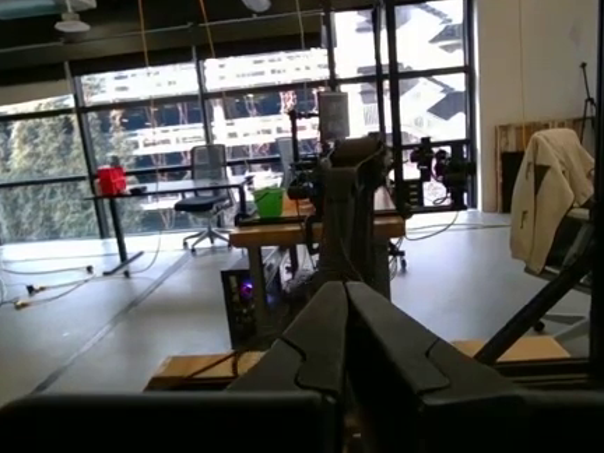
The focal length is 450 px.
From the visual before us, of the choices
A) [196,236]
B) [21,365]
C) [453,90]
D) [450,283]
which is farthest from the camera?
[196,236]

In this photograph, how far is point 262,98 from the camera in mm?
4583

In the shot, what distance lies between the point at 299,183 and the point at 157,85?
3.21 metres

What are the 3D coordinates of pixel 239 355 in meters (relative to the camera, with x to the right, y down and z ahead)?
(-0.121, 0.252, 0.885)

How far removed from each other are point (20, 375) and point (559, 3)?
16.419ft

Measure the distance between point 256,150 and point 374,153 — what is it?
4.10 metres

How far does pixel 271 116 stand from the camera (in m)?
4.60

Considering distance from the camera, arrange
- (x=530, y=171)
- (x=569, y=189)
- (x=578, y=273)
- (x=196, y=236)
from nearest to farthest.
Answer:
1. (x=578, y=273)
2. (x=569, y=189)
3. (x=530, y=171)
4. (x=196, y=236)

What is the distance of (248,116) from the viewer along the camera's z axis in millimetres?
4633

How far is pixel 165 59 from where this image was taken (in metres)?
4.60

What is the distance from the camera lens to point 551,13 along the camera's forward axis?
155.62 inches

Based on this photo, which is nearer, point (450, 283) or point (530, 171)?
point (530, 171)

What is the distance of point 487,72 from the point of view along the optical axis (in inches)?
164.97

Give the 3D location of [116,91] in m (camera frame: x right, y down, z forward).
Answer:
(-1.935, -1.410, 4.729)

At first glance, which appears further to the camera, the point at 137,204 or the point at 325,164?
the point at 137,204

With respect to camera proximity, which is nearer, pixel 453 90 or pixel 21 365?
pixel 21 365

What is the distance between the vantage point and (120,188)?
4403mm

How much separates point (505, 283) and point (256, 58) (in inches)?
122.90

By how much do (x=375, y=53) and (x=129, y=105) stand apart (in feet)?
8.46

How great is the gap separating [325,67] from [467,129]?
158.3cm

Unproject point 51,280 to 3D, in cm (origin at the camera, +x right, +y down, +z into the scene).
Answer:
(-237.8, 51.1, 429.8)

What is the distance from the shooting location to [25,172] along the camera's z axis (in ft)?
16.60

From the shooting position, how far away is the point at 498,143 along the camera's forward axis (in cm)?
433.0
